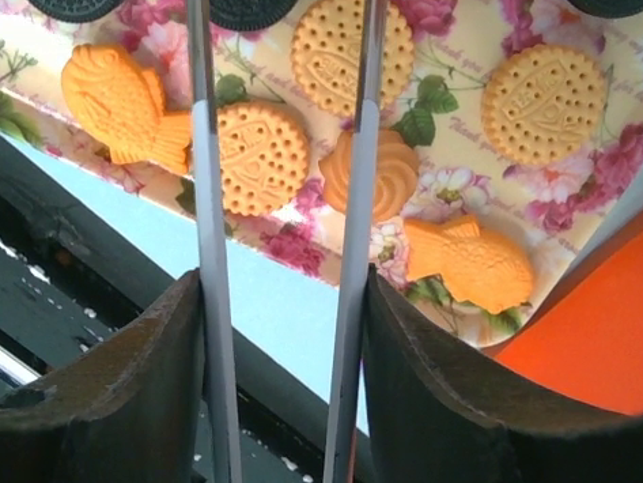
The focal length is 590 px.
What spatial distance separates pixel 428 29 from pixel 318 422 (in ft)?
0.667

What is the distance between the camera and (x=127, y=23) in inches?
8.91

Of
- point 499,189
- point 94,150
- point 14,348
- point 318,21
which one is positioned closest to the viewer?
point 318,21

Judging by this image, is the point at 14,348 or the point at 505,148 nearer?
the point at 505,148

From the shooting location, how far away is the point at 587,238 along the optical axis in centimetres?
26.0

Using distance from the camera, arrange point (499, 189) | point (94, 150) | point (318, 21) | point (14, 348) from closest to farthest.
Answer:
point (318, 21)
point (94, 150)
point (499, 189)
point (14, 348)

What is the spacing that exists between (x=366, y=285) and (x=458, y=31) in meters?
0.141

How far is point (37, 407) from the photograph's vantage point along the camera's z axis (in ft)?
0.228

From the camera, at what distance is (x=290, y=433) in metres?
0.317

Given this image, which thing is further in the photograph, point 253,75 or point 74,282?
point 74,282

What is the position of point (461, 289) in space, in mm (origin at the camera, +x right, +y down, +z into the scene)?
(62, 21, 267)

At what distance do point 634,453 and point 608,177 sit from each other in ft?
0.786

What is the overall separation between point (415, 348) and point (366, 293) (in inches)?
1.72

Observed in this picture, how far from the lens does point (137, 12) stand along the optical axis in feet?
0.738

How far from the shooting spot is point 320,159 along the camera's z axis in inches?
9.85

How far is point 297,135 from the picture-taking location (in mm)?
235

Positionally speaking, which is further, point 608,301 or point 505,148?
point 608,301

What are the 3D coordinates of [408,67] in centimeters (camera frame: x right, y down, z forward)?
(3.3, -6.8, 22.7)

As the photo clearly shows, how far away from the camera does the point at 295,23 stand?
0.229 metres

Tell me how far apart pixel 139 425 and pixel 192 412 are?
1.85 inches

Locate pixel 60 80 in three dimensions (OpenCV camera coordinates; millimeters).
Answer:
(-108, -67, 234)

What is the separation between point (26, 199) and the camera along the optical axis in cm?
27.1

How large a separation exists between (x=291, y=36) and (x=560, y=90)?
0.109 m
